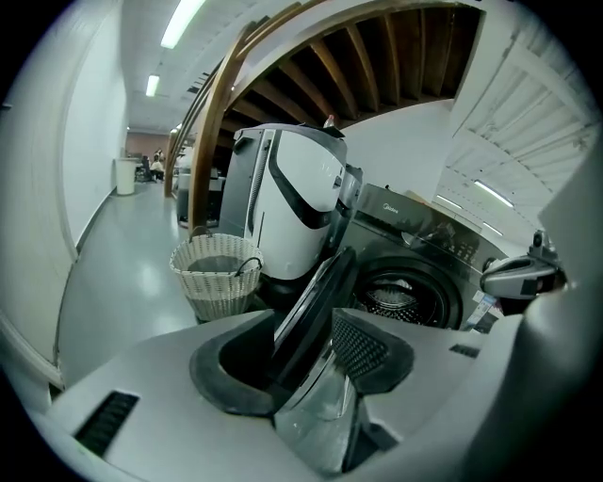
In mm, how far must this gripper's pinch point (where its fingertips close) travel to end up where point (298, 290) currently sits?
773

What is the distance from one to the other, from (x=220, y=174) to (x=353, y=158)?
5.308 feet

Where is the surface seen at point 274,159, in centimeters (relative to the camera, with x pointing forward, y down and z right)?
(62.3, -39.2, -13.4)

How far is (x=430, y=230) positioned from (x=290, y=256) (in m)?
0.613

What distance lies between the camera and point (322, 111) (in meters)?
1.204

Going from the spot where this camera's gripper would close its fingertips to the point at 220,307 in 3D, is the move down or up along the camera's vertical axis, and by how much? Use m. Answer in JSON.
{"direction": "down", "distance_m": 0.229}

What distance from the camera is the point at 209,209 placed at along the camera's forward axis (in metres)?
1.405

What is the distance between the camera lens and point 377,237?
0.409 m

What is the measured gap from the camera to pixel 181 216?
1.327 m

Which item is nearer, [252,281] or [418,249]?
[418,249]

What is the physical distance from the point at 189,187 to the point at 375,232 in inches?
58.89

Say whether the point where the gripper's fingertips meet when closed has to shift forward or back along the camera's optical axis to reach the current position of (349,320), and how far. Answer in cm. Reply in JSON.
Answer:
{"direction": "back", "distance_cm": 3.1}

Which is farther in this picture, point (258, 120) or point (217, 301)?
point (258, 120)

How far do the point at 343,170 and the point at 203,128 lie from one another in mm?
1185

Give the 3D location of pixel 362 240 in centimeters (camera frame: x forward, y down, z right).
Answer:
(44.0, -0.1, 19.3)

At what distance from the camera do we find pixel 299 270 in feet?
2.681

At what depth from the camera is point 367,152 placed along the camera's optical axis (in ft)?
4.818

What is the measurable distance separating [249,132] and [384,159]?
4.963ft

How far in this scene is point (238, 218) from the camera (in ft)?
2.561

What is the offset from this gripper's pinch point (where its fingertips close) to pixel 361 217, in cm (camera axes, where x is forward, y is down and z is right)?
(32.3, -12.7, 18.0)

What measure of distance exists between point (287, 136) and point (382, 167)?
1386 mm

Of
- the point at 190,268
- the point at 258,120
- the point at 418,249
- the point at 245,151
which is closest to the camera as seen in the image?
the point at 418,249

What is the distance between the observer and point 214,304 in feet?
1.650

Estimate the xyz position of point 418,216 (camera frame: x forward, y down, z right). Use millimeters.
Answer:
(330, -69, 325)

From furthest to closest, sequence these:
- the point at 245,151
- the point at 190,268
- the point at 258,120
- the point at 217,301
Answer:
the point at 258,120, the point at 245,151, the point at 190,268, the point at 217,301

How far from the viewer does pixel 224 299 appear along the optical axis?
51.6 cm

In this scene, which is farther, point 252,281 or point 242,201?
point 242,201
